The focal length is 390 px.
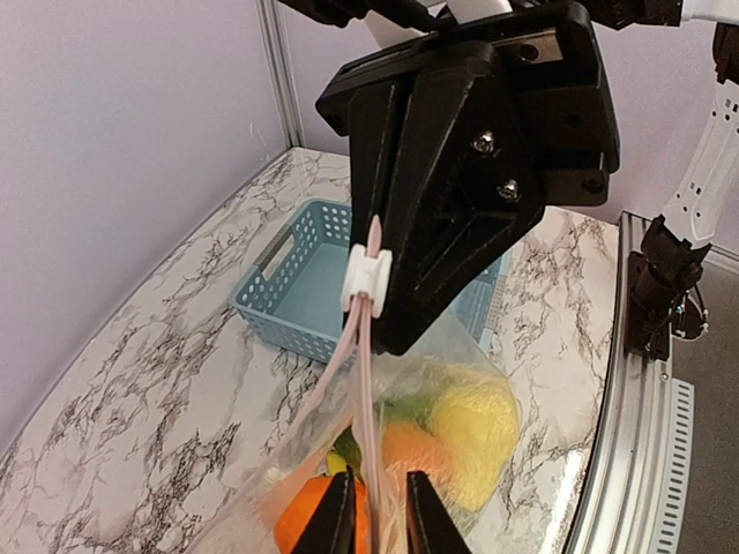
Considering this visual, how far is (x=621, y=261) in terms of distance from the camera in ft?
1.788

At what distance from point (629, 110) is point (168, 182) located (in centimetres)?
79.2

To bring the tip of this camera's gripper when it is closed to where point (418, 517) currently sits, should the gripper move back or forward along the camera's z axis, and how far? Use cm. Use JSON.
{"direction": "back", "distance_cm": 2.4}

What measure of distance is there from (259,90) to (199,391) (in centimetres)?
60.7

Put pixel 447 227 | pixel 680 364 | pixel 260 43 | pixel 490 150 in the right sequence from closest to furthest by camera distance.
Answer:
pixel 490 150 < pixel 447 227 < pixel 680 364 < pixel 260 43

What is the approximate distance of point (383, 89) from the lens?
110 millimetres

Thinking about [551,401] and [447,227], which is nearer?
[447,227]

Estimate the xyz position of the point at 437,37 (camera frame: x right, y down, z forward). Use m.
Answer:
(0.020, -0.081, 0.110)

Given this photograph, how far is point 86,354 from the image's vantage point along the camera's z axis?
0.494 m

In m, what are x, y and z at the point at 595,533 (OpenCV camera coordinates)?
(0.224, 0.256, 0.300)

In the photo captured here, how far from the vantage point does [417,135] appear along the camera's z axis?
97 millimetres

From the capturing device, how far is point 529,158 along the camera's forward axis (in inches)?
4.57

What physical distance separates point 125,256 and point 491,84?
25.92 inches

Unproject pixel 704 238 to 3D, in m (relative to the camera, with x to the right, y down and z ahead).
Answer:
(0.370, -0.052, 0.331)

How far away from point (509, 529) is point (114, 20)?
82.1 cm

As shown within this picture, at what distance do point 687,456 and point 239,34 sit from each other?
0.977 meters

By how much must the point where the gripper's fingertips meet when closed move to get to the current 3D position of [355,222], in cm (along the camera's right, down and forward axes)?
(-0.7, -7.0, 1.3)

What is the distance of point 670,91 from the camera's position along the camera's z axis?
0.439 m

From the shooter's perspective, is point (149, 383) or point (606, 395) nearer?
point (606, 395)

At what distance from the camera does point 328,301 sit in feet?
1.736

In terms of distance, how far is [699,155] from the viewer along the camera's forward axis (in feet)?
1.004

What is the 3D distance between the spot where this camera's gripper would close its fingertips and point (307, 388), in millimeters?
371

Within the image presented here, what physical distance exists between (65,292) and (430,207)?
2.048 ft

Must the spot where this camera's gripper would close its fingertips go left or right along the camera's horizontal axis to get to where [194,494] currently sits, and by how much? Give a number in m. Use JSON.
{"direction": "left", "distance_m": 0.205}

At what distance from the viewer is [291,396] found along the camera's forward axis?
0.442 metres

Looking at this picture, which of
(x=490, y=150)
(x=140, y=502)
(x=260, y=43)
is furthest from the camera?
(x=260, y=43)
